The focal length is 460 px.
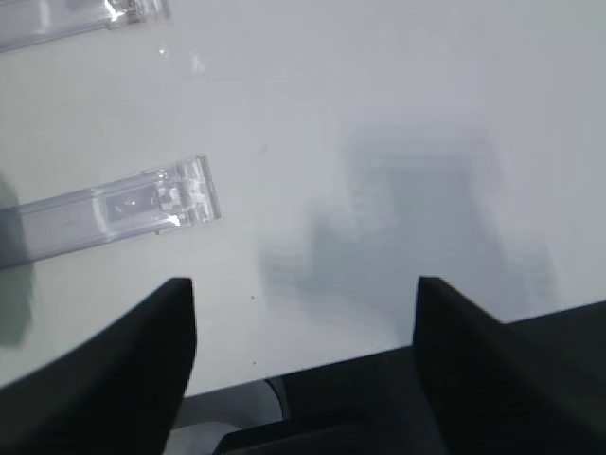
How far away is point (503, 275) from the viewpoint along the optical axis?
27.4 centimetres

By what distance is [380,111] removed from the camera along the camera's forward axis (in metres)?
0.276

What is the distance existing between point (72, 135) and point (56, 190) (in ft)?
0.111

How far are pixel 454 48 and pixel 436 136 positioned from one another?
53mm

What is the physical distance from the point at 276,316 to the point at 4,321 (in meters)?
0.158

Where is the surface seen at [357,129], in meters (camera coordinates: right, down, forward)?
(0.031, -0.050, 0.276)

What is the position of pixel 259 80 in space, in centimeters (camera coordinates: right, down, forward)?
(-2.7, -7.9, 27.6)

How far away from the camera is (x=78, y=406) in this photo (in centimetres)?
6.3

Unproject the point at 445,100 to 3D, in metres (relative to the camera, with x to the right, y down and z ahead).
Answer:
(0.083, -0.067, 0.277)

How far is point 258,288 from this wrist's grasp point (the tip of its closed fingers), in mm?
154

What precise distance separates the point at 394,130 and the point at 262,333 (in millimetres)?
143

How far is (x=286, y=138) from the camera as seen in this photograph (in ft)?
0.904

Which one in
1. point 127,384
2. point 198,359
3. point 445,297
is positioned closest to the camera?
point 127,384

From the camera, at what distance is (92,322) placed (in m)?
0.271

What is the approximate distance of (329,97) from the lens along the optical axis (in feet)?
0.907

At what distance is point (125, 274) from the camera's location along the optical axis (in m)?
0.273

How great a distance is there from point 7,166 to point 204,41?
138 mm

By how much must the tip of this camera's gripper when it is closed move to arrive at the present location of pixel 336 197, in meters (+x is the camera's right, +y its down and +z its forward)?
(0.019, -0.034, 0.152)

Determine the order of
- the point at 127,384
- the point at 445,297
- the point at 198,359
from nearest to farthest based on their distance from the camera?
the point at 127,384, the point at 445,297, the point at 198,359

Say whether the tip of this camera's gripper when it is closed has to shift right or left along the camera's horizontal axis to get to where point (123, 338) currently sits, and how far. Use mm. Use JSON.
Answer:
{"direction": "left", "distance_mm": 33}

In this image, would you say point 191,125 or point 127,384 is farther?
point 191,125

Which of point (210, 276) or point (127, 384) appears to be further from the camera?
point (210, 276)

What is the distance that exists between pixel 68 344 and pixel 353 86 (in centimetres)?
22.5

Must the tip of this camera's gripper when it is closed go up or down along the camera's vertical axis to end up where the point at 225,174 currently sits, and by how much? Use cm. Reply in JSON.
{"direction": "up", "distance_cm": 4.8}

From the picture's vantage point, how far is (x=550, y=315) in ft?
0.936

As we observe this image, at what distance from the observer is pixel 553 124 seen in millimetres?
276

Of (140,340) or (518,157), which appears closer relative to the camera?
(140,340)
